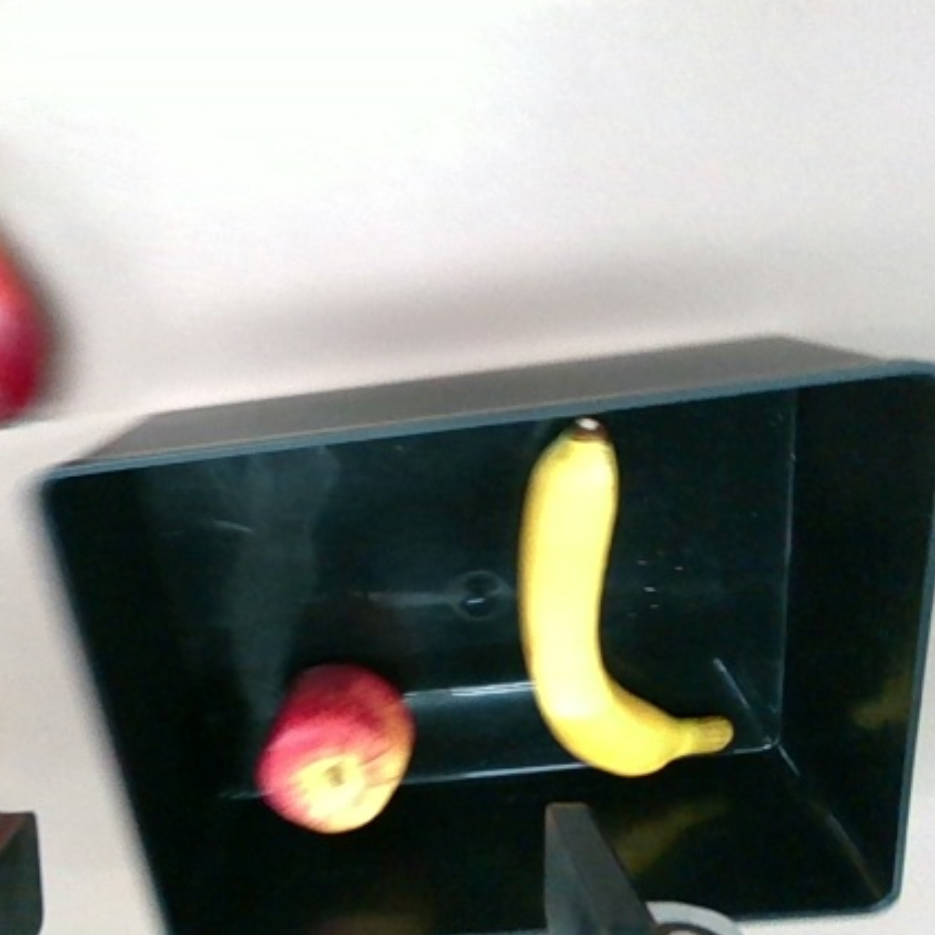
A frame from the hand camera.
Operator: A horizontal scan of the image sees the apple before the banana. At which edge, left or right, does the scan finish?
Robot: right
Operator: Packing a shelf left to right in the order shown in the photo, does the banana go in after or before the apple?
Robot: after
